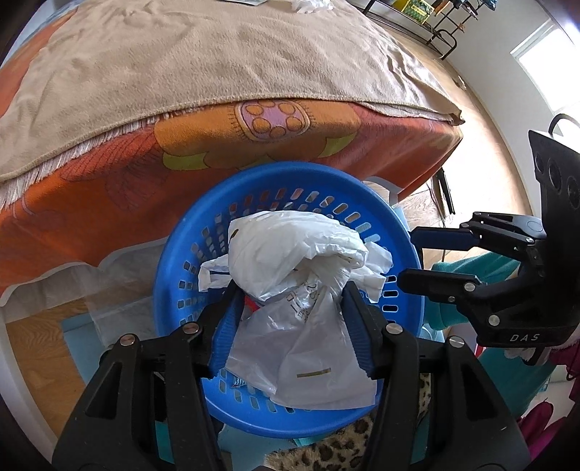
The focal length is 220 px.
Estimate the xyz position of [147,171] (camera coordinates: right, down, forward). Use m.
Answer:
(-0.096, -0.038, 0.124)

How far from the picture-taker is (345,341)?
10.3 centimetres

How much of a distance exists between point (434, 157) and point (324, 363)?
1.267 feet

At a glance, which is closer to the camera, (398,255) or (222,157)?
(222,157)

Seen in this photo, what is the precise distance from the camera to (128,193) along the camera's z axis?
5.20 inches

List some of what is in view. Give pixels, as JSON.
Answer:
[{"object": "crumpled white plastic bag", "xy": [290, 268]}]

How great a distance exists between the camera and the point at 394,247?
22.4 cm

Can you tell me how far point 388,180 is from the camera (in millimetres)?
407

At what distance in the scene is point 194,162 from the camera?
14.1 centimetres

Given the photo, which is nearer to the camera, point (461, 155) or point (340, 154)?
point (340, 154)

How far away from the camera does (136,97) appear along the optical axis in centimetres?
10.5

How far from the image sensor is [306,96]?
15.3cm

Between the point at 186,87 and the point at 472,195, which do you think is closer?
the point at 186,87

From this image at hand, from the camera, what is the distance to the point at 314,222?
0.305 feet

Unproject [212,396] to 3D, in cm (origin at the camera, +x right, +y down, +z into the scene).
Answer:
(-6.2, 13.2, 13.1)

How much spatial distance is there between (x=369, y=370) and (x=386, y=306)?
201mm

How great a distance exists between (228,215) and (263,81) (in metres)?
0.13

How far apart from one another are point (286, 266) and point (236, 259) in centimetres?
2.1
